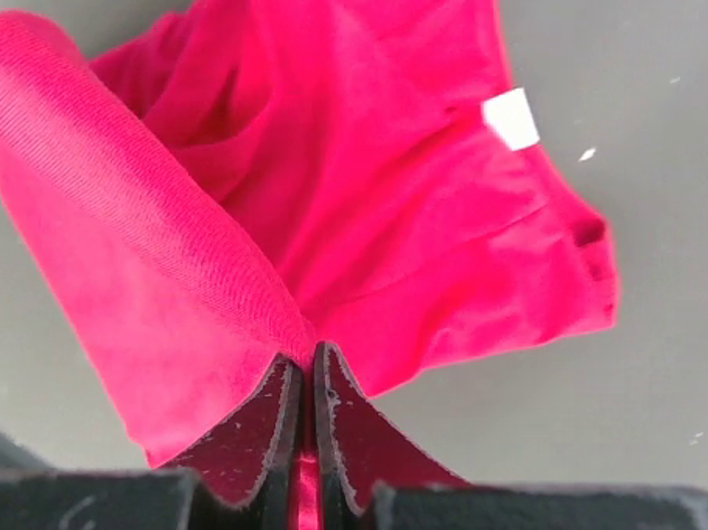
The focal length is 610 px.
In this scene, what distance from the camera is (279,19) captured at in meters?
0.25

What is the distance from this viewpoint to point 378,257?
0.921ft

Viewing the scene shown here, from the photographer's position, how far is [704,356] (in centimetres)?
34.0

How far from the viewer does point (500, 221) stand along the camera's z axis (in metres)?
0.28

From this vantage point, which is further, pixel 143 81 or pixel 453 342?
pixel 453 342

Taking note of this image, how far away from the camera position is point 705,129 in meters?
0.30

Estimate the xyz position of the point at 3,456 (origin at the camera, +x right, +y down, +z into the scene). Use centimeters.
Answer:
(-18.6, 10.2, 31.1)

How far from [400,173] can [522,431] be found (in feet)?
0.54

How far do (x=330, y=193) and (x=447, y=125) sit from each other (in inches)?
2.35

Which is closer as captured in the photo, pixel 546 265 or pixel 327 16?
pixel 327 16

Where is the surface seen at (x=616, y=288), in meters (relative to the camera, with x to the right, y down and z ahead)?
(0.123, 0.011, 0.290)

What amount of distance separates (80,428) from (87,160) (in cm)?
23.5

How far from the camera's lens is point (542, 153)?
291mm

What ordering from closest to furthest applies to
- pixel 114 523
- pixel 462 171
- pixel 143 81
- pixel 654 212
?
pixel 114 523 < pixel 143 81 < pixel 462 171 < pixel 654 212

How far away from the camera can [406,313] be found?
287 millimetres

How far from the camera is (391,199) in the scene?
273 mm

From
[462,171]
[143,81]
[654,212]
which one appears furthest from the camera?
[654,212]

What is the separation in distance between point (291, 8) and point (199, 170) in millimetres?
75

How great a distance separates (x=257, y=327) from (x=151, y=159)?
4.1cm

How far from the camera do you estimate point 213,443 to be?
85 millimetres

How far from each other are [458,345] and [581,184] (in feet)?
0.33

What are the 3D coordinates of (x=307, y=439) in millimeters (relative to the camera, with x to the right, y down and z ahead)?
(-7, 28, 97)

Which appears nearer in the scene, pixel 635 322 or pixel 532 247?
pixel 532 247
